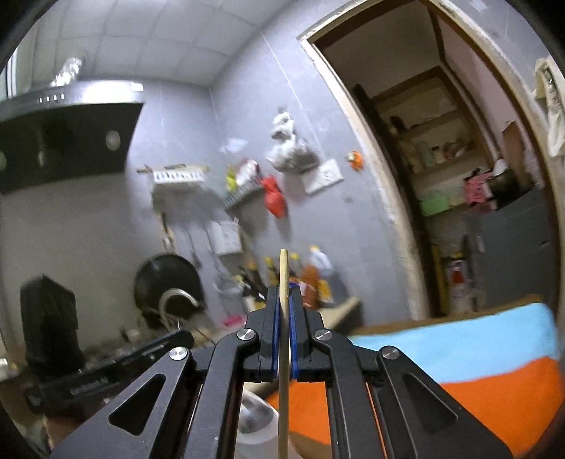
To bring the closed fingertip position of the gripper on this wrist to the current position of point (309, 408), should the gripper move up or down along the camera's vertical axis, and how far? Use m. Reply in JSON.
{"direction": "down", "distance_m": 0.260}

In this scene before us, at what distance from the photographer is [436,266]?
1.363 meters

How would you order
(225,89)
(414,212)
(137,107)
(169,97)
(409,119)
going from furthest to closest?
(409,119)
(414,212)
(225,89)
(169,97)
(137,107)

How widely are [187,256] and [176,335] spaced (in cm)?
84.7

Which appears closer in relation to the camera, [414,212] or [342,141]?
[342,141]

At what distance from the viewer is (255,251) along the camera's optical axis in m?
1.183

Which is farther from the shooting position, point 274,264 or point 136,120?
point 274,264

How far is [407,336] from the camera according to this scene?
0.361m

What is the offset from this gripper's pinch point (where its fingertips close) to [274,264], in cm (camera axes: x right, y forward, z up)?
(-3.2, 92.6, -10.4)

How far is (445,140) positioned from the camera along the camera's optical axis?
4.526 feet

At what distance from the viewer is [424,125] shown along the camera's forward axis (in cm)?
145.1

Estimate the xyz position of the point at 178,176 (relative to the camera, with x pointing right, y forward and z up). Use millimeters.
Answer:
(-447, 860, 261)

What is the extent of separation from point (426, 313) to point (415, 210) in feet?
3.076

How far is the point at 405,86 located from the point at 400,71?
0.504ft

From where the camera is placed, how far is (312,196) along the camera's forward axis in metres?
0.887

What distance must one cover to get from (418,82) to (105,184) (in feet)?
8.058

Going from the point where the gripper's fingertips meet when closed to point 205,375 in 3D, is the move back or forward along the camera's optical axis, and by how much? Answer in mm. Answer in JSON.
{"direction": "back", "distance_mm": 68}

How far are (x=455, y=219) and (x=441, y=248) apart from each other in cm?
27.9

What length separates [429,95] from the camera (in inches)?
52.55

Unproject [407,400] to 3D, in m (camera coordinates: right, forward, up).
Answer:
(0.038, 0.042, -0.049)

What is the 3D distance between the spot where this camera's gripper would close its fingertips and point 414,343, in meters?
0.374

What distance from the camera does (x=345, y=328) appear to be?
852mm

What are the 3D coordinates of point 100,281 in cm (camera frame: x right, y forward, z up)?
(-70.3, 61.8, -17.9)

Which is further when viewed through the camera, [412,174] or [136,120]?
[412,174]

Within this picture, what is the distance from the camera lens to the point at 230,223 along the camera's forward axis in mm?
1053

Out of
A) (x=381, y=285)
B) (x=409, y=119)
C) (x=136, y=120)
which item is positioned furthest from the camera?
(x=409, y=119)

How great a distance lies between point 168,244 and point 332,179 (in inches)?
29.04
